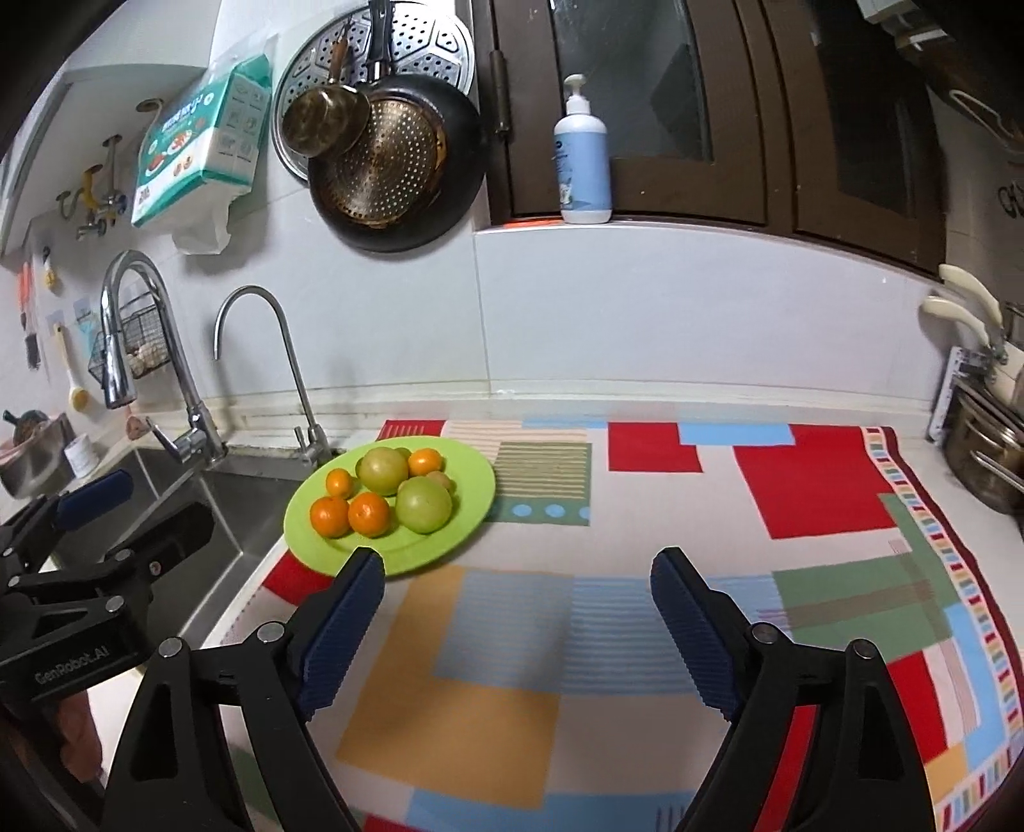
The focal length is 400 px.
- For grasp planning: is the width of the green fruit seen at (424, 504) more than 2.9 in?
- no
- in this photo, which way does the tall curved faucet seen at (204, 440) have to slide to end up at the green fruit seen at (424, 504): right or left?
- right
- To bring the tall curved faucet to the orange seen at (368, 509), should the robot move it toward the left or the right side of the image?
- right
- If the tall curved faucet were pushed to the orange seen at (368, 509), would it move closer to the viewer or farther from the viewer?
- closer
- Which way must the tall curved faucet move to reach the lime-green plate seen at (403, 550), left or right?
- right
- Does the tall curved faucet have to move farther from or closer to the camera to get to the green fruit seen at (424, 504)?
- closer
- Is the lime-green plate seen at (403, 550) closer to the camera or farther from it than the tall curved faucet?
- closer
